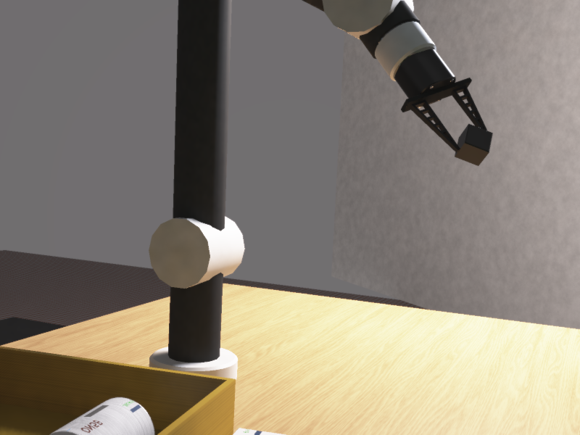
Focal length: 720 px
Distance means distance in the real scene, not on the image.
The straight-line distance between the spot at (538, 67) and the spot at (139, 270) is 3.4 m.
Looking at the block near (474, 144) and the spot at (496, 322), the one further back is the spot at (496, 322).
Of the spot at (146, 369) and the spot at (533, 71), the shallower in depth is the spot at (146, 369).
